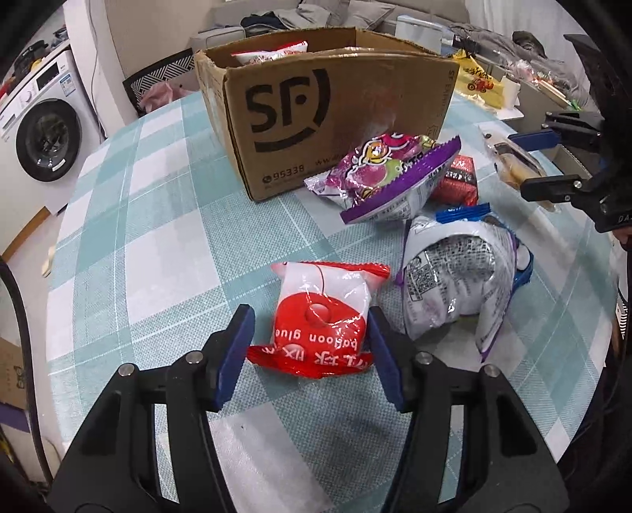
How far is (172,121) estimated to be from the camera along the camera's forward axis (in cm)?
38.4

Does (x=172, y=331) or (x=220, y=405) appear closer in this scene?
(x=220, y=405)

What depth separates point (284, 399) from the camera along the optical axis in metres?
0.141

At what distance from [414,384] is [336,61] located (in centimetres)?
20.6

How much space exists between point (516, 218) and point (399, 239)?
7.09 inches

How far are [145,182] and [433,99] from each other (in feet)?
1.269

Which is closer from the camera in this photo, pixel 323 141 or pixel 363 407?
pixel 363 407

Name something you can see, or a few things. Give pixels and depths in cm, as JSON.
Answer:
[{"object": "round table", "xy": [158, 221], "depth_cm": 23.3}, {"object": "yellow bag", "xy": [480, 85], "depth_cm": 65.6}, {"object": "purple candy bag", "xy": [387, 178], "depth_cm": 17.1}, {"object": "open SF cardboard box", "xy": [316, 118], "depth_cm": 18.6}]

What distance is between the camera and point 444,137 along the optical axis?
0.311 m

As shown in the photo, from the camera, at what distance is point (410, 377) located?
0.221ft

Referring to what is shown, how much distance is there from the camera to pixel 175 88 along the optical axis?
154.6 cm

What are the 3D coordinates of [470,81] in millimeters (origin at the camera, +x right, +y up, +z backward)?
(666, 691, -664)

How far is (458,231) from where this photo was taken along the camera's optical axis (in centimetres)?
11.6

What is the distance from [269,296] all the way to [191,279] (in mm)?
74

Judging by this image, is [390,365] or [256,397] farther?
[256,397]

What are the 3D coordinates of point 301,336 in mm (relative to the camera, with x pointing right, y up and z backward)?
(-4, -42, -110)

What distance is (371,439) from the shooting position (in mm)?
122

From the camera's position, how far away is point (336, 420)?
0.132m
